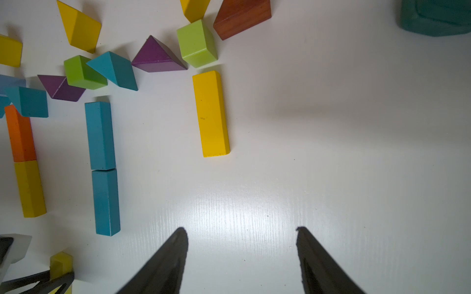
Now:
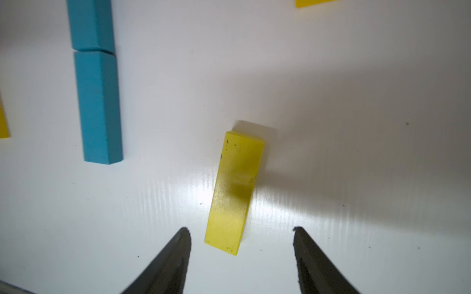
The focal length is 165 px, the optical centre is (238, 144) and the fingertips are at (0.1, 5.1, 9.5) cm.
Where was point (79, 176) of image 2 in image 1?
[92, 246]
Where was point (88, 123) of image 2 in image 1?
[99, 212]
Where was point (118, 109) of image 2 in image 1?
[118, 200]
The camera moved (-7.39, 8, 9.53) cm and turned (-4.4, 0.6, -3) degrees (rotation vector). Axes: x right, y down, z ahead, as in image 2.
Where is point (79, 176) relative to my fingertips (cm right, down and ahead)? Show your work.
In image 1: (92, 246)
Lens distortion: small, but non-square pixels can throw off triangulation
Estimated depth ≈ 17.2 cm
Right of the camera ≈ -16.6 cm
Down from the camera ≈ 3.1 cm
From the fingertips = (right, down, depth) - fingertips = (-16.6, 3.1, 17.2) - (0.1, 5.1, 9.5) = (-16.7, -2.0, 7.7) cm
Between the fingers? no
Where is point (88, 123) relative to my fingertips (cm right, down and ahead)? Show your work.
In image 1: (99, 212)
Lens distortion: small, but non-square pixels can throw off triangulation
Estimated depth ≈ 14.6 cm
Right of the camera ≈ -13.3 cm
Down from the camera ≈ -1.7 cm
From the fingertips = (right, down, depth) - fingertips = (-13.3, -1.7, 14.6) - (0.1, 5.1, 9.5) = (-13.4, -6.8, 5.1) cm
Between the fingers? no
